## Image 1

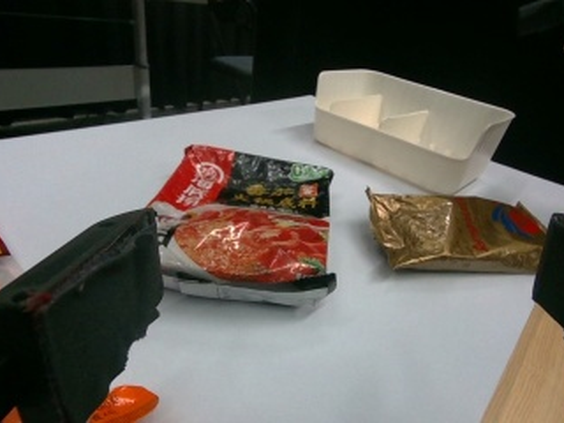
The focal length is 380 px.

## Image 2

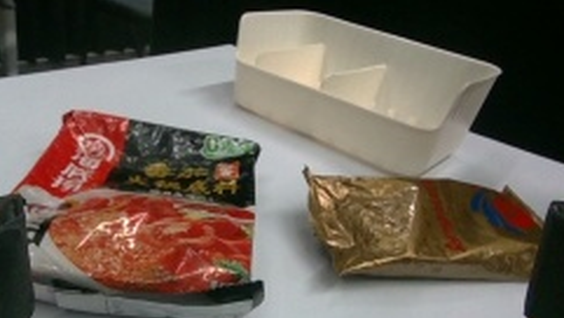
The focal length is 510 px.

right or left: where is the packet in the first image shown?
right
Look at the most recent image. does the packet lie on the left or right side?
right
